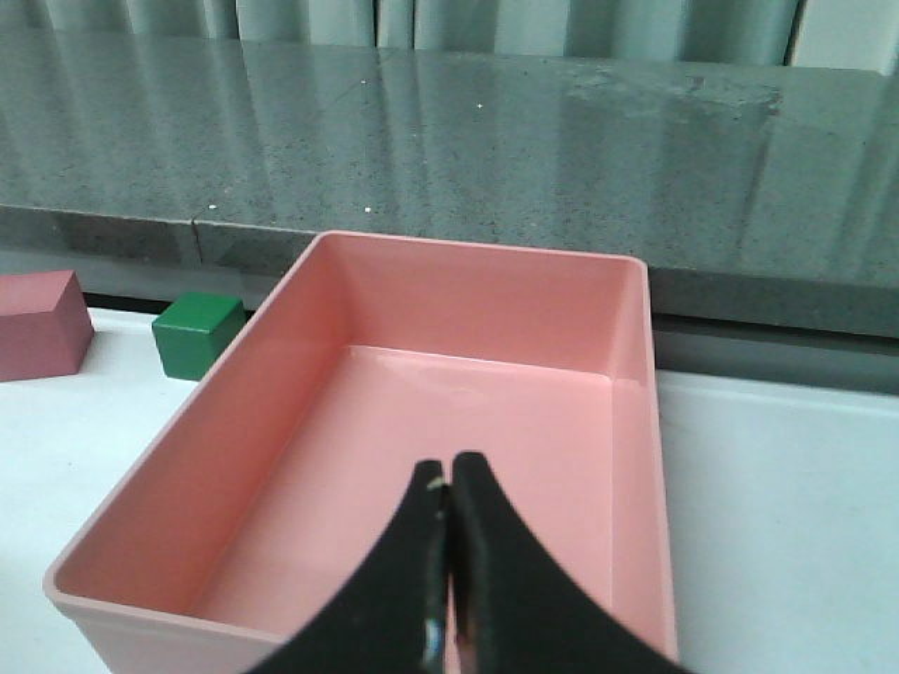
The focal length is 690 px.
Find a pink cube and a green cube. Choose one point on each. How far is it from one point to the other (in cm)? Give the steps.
Pink cube: pixel (45, 322), depth ≈ 51.1 cm
Green cube: pixel (201, 323), depth ≈ 51.0 cm
Offset in the image plane ≈ 11.3 cm
Depth offset = 51.1 - 51.0 = 0.1 cm
Distance = sqrt(offset in the image plane^2 + depth offset^2) = sqrt(11.3^2 + 0.1^2) = 11.3 cm
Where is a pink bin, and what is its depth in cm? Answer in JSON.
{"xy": [395, 351], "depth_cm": 55.7}
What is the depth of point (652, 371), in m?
0.387
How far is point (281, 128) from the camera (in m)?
0.734
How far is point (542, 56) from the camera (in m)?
1.010
